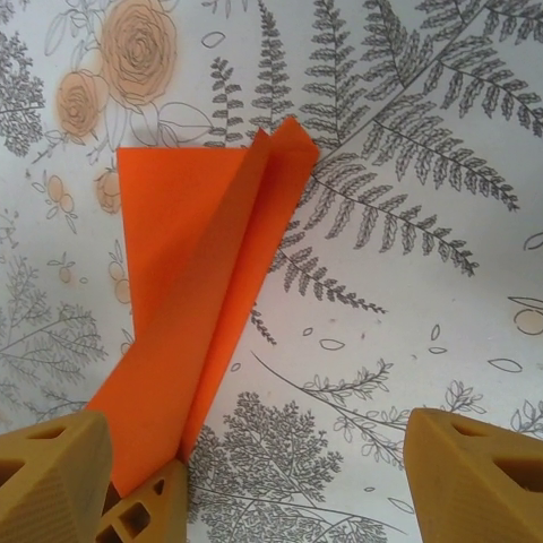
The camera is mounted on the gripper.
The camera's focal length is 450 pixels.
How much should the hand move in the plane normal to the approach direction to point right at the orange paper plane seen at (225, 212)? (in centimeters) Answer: You'd move 0.9 cm left and 3.0 cm up.
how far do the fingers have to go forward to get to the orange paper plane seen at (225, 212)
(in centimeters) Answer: I'd say 5.5 cm.
